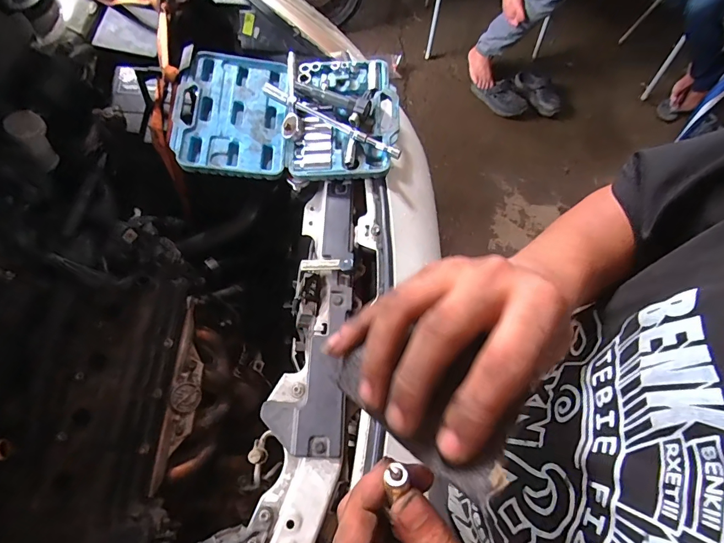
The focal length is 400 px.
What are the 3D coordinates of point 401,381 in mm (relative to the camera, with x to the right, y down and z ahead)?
(17, 48, 176)

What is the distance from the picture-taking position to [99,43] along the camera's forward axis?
31.62 inches

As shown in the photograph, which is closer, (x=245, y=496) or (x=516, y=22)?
(x=245, y=496)

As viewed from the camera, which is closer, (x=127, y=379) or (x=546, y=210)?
(x=127, y=379)

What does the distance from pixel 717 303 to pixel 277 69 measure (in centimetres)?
76.2

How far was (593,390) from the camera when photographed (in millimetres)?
266

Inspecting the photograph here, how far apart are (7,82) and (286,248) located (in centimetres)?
54.6

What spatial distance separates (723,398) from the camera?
0.186m

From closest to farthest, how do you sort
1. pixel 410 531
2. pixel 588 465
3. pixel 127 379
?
pixel 410 531 → pixel 588 465 → pixel 127 379

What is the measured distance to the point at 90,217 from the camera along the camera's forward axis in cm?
64.4

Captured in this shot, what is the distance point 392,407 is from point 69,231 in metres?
0.652

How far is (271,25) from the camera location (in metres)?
0.814

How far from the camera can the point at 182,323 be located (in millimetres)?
716

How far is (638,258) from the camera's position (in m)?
0.309

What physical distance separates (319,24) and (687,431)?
2.933ft

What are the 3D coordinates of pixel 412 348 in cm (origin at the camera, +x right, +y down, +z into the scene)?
(2.2, 3.4, 17.6)

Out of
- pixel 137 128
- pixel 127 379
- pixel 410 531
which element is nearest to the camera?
pixel 410 531

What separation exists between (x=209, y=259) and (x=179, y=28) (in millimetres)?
544

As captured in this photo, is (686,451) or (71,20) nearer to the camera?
(686,451)

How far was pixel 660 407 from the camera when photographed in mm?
215

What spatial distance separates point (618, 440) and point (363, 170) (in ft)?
1.783

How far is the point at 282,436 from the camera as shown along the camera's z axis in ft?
1.793

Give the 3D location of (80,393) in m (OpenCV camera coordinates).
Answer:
(-0.407, 0.176, 0.581)
